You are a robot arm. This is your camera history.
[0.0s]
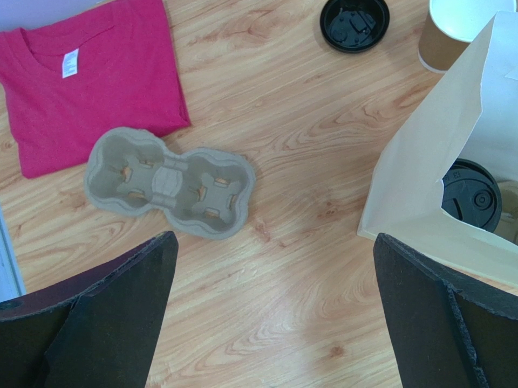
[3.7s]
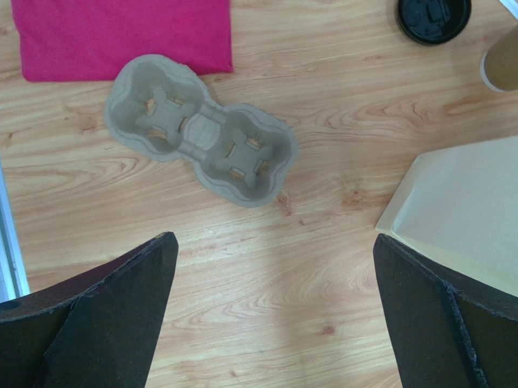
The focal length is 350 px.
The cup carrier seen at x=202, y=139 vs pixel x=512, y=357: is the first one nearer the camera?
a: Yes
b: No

b: No

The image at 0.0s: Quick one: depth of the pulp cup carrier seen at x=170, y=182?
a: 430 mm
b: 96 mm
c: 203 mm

a: 430 mm

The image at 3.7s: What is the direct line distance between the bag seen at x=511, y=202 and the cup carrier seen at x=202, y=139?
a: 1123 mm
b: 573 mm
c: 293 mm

c: 293 mm

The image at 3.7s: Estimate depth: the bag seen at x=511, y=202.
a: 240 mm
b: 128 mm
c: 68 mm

a: 240 mm

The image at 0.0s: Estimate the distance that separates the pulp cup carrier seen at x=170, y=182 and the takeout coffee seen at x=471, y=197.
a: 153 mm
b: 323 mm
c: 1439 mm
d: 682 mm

b: 323 mm

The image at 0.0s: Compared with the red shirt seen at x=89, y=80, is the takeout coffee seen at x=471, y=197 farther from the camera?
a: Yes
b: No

b: No

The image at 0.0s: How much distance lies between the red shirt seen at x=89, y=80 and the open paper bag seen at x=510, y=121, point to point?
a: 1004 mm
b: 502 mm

b: 502 mm

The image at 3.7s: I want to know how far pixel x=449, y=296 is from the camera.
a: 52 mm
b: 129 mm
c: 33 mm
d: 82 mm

d: 82 mm

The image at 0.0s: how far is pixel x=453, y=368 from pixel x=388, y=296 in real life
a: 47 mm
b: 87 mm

a: 47 mm

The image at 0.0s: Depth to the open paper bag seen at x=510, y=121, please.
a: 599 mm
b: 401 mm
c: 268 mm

c: 268 mm

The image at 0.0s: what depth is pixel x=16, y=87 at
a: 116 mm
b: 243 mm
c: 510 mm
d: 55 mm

c: 510 mm

